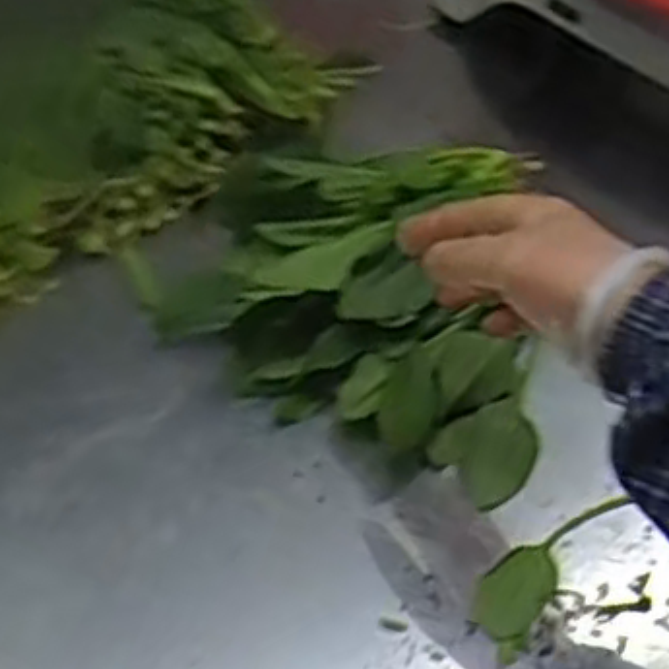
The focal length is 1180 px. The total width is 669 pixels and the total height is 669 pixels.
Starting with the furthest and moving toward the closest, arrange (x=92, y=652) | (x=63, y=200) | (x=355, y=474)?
(x=63, y=200) → (x=355, y=474) → (x=92, y=652)

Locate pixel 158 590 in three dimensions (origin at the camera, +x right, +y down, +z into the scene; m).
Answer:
(-0.093, 0.135, 0.612)

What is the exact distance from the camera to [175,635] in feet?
1.95

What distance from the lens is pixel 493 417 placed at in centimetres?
67.3

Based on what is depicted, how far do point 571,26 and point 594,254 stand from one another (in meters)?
0.41

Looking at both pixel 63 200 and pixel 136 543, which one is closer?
pixel 136 543

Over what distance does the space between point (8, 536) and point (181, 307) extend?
0.18 meters

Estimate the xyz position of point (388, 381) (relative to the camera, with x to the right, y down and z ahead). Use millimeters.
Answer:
(30, 26, 658)

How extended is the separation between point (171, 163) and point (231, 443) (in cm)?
21.4

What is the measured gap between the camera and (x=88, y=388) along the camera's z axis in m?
0.70

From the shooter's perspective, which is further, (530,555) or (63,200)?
(63,200)

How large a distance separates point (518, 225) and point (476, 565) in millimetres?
201

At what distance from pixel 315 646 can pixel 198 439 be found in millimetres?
148

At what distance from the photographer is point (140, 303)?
754mm

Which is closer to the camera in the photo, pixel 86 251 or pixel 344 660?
pixel 344 660

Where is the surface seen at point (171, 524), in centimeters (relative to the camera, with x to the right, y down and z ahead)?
(-9.0, 10.5, 64.2)

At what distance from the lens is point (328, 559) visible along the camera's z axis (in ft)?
2.06

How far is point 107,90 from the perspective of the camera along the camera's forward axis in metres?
0.81

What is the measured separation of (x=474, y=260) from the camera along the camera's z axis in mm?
519

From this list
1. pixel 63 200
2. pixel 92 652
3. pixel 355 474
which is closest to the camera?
pixel 92 652

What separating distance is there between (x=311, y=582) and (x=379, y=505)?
0.06 m

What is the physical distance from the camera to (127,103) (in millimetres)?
813

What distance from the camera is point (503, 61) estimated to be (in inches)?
35.62
